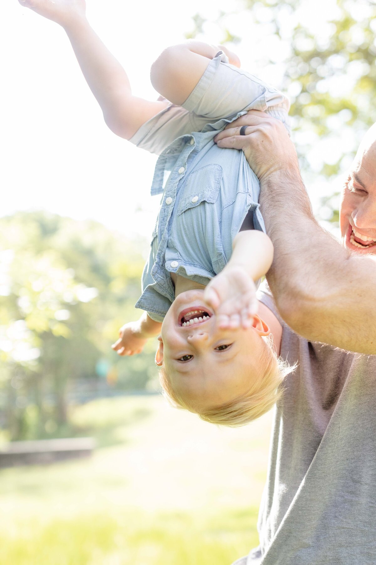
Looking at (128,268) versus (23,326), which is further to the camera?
(128,268)

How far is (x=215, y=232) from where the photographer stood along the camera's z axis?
1416 mm

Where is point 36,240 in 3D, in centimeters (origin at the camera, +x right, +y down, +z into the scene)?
(-642, -176, 2264)

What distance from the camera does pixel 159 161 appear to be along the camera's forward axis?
179 centimetres

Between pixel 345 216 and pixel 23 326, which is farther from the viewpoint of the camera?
pixel 23 326

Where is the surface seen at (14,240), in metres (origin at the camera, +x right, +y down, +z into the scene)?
(-2.89, -0.70, 8.91)

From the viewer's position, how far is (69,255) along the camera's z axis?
77.4 ft

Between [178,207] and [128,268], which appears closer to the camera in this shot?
[178,207]

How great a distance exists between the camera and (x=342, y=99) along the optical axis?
23.5 ft

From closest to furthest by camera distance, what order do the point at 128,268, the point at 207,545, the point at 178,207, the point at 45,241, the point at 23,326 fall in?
the point at 178,207 → the point at 23,326 → the point at 207,545 → the point at 128,268 → the point at 45,241

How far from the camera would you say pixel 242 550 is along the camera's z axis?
234 inches

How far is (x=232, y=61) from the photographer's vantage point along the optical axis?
179 cm

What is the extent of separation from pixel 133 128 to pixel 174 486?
34.7 feet

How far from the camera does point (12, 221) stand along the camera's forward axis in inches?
772

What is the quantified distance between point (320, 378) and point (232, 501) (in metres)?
7.77

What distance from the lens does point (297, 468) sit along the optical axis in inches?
68.3

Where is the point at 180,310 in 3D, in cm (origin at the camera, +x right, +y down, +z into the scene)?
(-2, 7, 141)

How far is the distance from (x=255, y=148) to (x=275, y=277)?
0.42m

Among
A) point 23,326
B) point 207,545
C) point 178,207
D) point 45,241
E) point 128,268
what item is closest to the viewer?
point 178,207

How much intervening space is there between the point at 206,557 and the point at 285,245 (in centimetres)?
560

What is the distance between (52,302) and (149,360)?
2467 centimetres

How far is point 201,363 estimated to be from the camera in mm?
1429

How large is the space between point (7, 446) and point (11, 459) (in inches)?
46.7
